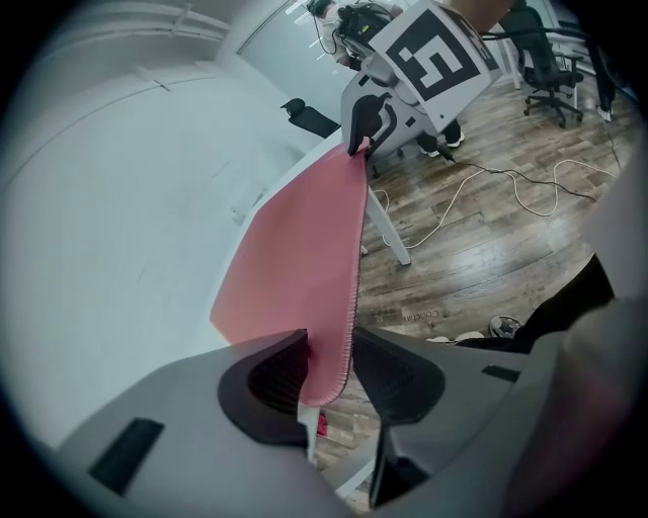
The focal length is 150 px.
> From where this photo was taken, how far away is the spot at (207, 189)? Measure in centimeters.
About 72.6 cm
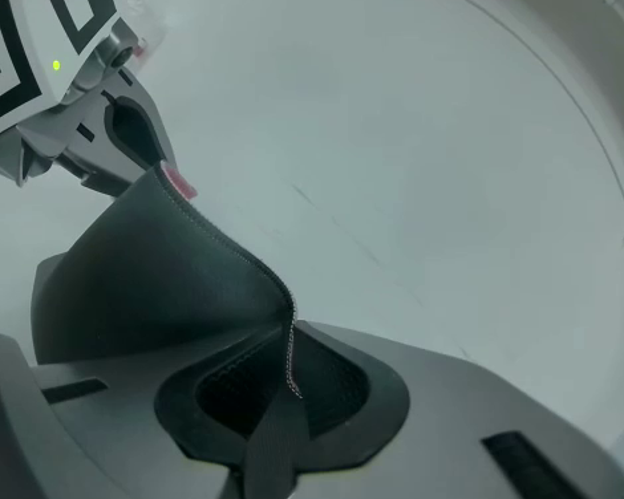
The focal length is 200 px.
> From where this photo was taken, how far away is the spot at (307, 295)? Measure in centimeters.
About 57.2 cm
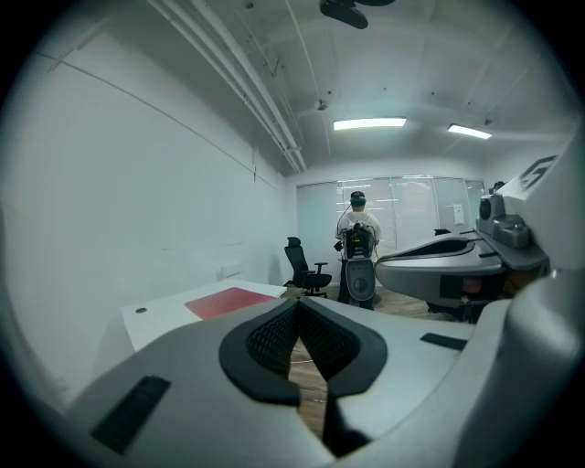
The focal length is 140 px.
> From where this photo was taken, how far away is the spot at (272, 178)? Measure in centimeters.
About 252.8 cm
